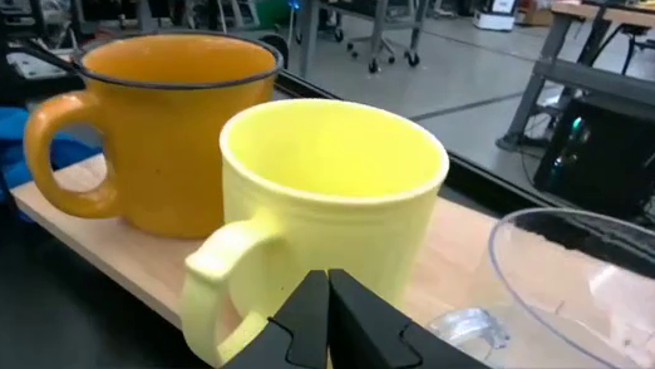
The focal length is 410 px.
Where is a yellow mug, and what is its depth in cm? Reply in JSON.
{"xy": [335, 166], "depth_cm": 20.2}
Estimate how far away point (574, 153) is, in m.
2.010
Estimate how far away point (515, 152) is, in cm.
250.4
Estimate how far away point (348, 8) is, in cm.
359.5
